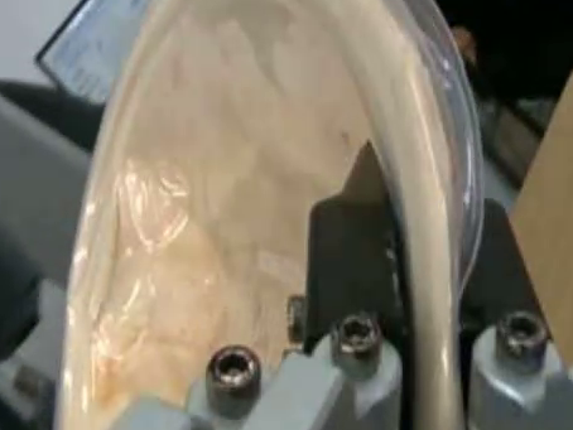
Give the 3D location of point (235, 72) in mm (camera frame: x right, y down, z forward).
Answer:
(-14, -31, 180)

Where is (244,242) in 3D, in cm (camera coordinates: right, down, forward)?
(-1.3, 0.6, 19.6)

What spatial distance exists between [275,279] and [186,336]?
34 millimetres

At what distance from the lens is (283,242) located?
0.612 ft

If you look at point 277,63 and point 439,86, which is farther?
point 277,63

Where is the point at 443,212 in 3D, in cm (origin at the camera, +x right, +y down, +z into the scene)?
(2.9, 0.0, 11.2)

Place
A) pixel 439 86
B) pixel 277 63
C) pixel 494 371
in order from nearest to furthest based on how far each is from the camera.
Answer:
pixel 494 371, pixel 439 86, pixel 277 63

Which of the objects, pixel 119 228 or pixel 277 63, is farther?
pixel 119 228

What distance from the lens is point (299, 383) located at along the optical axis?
0.089 meters

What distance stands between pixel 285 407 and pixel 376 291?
0.101ft

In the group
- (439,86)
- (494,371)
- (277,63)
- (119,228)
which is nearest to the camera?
(494,371)

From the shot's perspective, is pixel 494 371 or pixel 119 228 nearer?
pixel 494 371

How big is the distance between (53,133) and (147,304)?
4.343ft

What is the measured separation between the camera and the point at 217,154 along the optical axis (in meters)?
0.195

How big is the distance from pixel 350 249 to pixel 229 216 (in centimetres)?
8.5

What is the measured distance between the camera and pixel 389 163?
0.393 feet

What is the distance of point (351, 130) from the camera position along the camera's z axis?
0.520 ft

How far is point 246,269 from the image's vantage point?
0.644 ft

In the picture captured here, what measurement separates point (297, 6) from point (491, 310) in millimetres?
74

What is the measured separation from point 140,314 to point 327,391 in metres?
0.132

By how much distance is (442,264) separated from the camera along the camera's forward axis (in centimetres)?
11.0

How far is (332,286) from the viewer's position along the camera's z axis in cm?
11.1

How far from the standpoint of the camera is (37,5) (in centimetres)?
275.4
